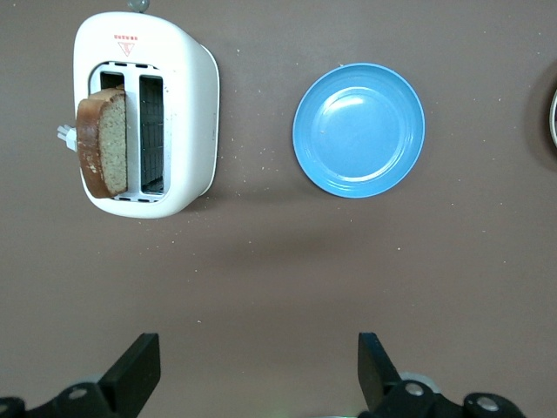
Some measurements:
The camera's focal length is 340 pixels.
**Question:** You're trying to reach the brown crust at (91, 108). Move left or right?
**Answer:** left

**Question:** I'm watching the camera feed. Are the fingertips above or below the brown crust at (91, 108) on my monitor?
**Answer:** below

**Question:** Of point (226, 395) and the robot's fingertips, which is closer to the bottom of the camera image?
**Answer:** point (226, 395)

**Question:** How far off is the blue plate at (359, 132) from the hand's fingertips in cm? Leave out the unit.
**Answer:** 42.4

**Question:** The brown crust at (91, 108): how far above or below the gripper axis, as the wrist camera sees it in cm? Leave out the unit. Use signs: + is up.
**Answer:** 14.5

